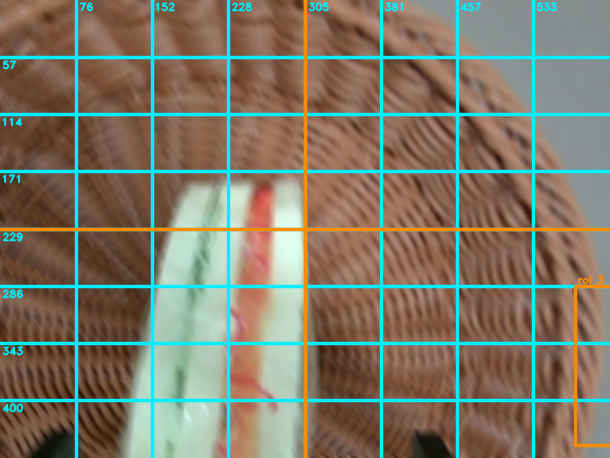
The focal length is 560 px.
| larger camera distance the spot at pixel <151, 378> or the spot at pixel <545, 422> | spot at pixel <545, 422> |
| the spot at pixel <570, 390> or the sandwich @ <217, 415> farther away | spot at pixel <570, 390> |
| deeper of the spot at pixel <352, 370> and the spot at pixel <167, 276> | spot at pixel <352, 370> |
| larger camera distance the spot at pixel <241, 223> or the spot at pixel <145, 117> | spot at pixel <145, 117> |
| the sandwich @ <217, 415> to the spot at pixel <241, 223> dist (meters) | 0.07 |
